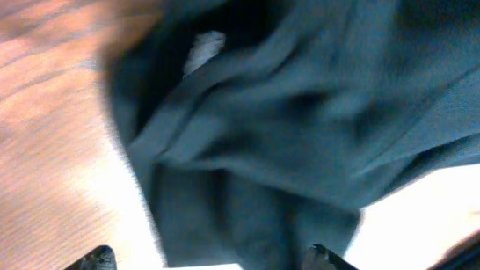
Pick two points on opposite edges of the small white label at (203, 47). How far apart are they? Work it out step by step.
True size ≈ 3.3 cm
Endpoints: (183, 68), (219, 32)
Apparent size = √((219 - 183)² + (68 - 32)²) = 51 px
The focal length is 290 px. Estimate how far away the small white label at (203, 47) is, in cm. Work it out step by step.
Distance = focal length · true size / apparent size = 290 · 3.3 / 51 = 18.8 cm
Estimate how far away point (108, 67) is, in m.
0.175
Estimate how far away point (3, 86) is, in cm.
16.5
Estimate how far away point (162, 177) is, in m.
0.212
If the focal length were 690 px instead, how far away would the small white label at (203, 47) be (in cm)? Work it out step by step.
Distance = focal length · true size / apparent size = 690 · 3.3 / 51 = 44.6 cm
